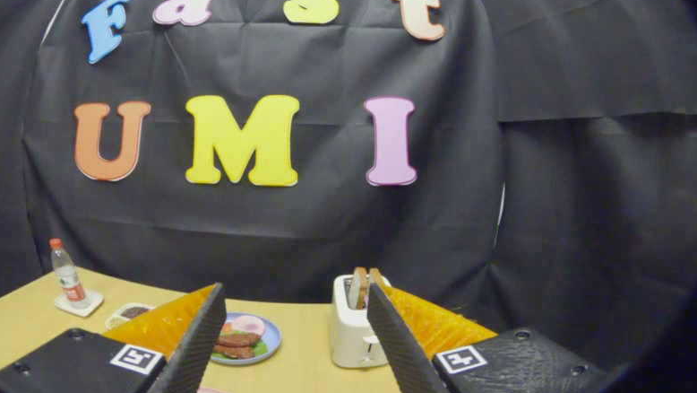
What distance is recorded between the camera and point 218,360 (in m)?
0.445

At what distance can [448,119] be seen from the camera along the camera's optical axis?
867 mm

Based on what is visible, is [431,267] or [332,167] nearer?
[332,167]

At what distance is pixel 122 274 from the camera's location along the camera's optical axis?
0.734 m

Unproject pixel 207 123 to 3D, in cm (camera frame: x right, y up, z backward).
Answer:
(-41.2, 24.1, -75.0)

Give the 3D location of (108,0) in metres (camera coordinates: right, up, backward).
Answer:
(-0.926, 0.876, -0.553)

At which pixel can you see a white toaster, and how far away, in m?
(352, 335), 0.453 m

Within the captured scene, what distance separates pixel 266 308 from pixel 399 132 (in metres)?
0.698

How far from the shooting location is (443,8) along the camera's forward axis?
0.802m

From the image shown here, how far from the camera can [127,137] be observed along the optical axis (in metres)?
0.694

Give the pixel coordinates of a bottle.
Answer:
(68, 274)

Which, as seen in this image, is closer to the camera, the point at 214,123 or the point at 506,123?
the point at 214,123

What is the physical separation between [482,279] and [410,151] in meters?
0.596

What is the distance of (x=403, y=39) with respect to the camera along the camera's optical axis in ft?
2.667

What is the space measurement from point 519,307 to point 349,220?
2.189 ft

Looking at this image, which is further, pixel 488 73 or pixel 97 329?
pixel 488 73

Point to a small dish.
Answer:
(133, 312)

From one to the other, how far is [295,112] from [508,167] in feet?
2.345

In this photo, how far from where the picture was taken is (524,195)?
2.562 feet

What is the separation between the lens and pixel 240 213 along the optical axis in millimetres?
799
